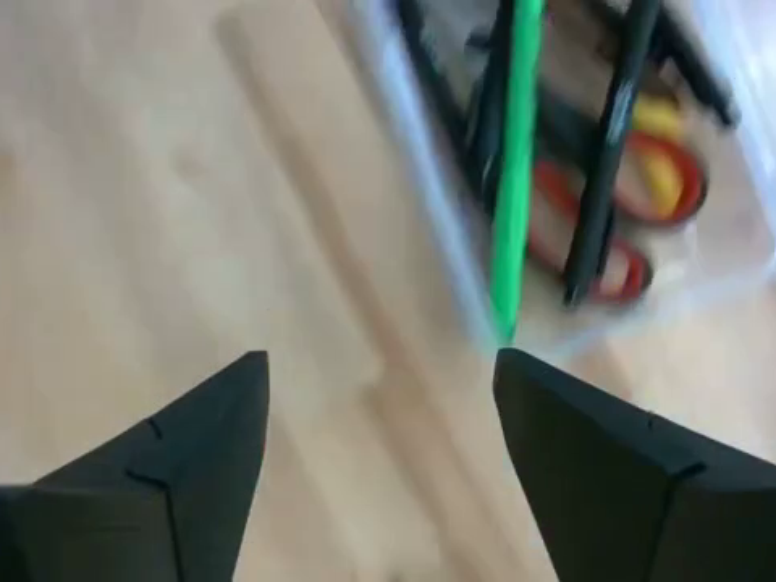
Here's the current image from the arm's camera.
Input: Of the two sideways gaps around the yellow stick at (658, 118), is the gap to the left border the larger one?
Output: Yes.
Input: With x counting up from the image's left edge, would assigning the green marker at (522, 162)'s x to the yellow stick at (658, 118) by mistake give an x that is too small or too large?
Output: Too small.
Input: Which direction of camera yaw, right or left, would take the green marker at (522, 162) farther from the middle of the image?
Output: Left.
